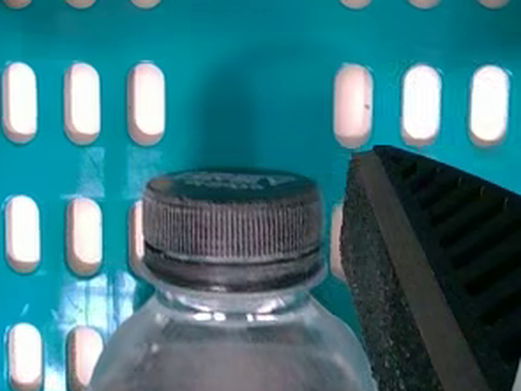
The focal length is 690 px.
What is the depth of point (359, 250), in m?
0.112
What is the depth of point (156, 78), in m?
0.188
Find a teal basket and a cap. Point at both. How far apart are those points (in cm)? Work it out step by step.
Teal basket: pixel (334, 15), depth: about 18.3 cm
Cap: pixel (223, 230), depth: about 13.4 cm
Offset across the image: about 5.8 cm
Depth offset = 18.3 - 13.4 = 4.9 cm
Straight-line distance = sqrt(offset across the image^2 + depth offset^2) = sqrt(5.8^2 + 4.9^2) = 7.6 cm
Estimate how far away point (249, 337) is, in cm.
13.8
